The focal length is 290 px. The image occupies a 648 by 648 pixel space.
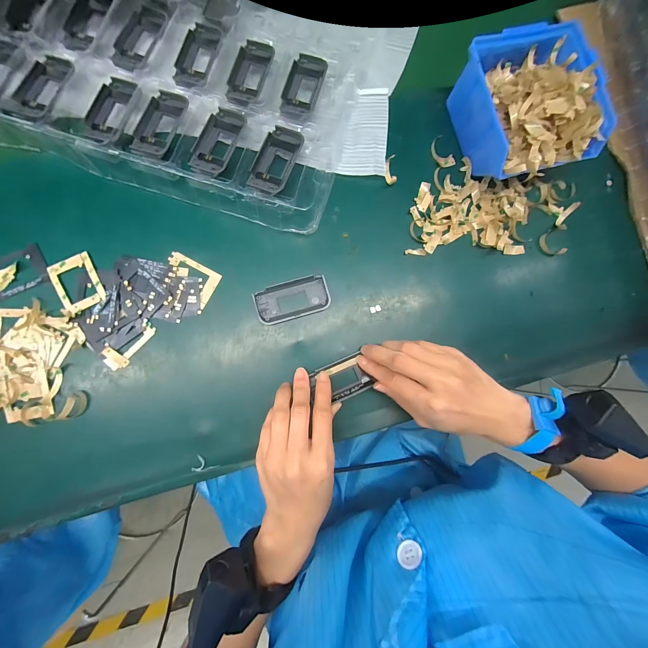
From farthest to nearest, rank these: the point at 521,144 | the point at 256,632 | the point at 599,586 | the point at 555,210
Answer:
the point at 555,210
the point at 521,144
the point at 256,632
the point at 599,586

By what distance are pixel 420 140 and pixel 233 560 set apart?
450mm

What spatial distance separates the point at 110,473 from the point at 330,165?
378 millimetres

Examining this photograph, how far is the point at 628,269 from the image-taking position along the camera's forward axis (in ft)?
1.151

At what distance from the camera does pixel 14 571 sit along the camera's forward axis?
357 millimetres

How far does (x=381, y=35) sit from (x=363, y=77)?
70 millimetres

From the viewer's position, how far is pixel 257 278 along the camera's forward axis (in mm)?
300

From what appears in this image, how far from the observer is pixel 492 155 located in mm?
292

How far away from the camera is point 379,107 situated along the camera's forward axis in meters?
0.324

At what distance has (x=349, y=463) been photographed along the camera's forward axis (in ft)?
1.288

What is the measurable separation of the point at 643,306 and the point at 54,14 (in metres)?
0.734

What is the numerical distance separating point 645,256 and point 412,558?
43.5 centimetres

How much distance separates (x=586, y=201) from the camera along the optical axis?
13.69 inches

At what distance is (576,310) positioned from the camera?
0.330 meters

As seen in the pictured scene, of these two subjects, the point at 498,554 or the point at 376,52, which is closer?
the point at 498,554

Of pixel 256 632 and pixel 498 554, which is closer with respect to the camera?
pixel 498 554

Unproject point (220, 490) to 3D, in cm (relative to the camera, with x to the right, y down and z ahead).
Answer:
(-16.5, 26.5, 45.5)

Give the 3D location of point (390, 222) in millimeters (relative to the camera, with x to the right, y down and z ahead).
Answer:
(74, -114, 319)

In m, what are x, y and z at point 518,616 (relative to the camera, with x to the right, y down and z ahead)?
(0.124, 0.187, 0.182)

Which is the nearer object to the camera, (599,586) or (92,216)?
(599,586)

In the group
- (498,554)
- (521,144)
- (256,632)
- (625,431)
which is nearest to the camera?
(498,554)

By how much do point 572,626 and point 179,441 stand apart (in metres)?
0.312

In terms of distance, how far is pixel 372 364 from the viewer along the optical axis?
0.930ft
